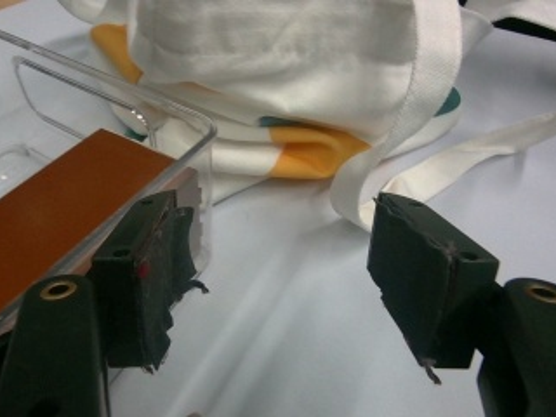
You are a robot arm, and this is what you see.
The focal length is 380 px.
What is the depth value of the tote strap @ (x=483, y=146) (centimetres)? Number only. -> 27.0
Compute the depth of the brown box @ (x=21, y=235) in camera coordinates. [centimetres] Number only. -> 11.0
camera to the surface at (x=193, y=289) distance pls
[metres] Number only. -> 0.173
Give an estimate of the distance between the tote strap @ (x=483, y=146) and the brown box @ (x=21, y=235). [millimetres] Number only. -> 276
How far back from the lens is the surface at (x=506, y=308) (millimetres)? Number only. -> 68
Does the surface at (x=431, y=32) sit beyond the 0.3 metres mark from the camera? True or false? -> false
